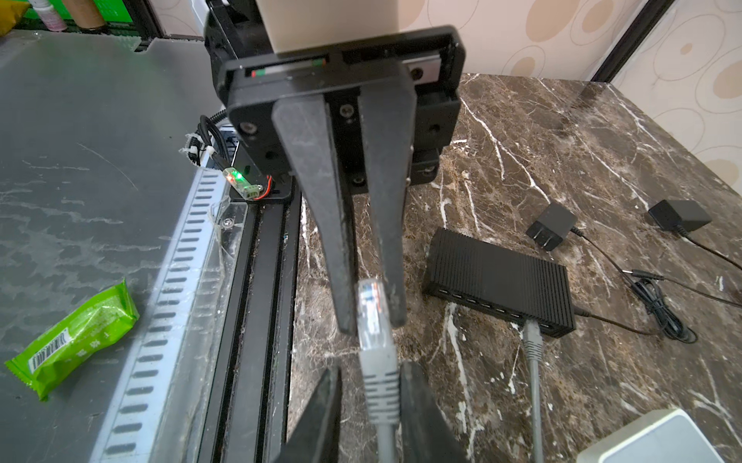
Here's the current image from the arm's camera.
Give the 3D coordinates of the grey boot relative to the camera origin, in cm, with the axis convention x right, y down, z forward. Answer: (0.4, 4.9, 8.6)
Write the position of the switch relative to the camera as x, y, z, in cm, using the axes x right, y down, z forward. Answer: (12.9, 4.2, 26.6)
